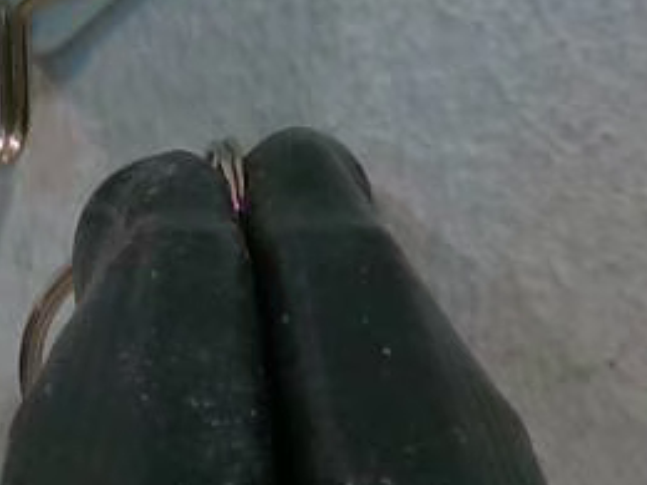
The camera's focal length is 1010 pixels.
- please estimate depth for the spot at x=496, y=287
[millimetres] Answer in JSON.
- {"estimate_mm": 112}
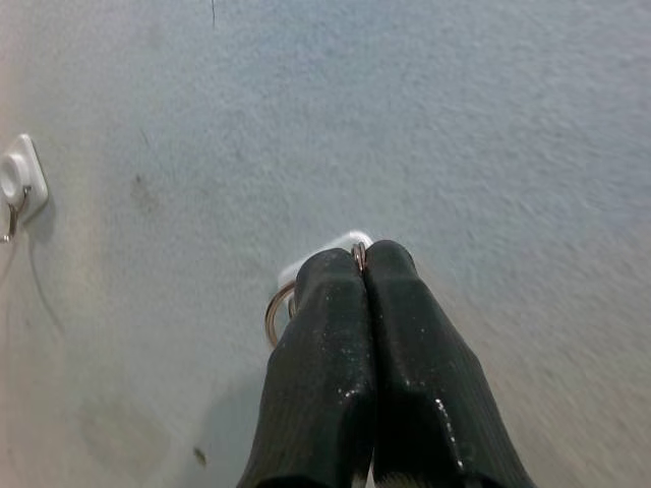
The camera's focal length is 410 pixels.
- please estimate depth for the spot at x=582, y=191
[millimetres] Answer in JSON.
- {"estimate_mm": 102}
